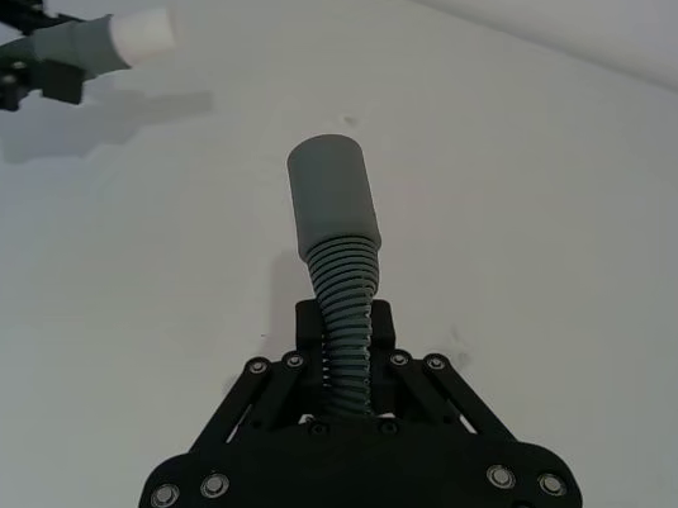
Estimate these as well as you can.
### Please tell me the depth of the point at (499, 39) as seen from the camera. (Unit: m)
Close to 0.335 m.

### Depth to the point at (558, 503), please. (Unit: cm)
10.0 cm, roughly.

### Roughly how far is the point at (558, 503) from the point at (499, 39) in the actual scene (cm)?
Straight line: 31.1 cm.

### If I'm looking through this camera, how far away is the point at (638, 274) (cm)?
25.3 cm from the camera.

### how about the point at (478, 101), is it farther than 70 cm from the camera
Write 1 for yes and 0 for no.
0

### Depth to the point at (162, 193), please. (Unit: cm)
Close to 27.6 cm.

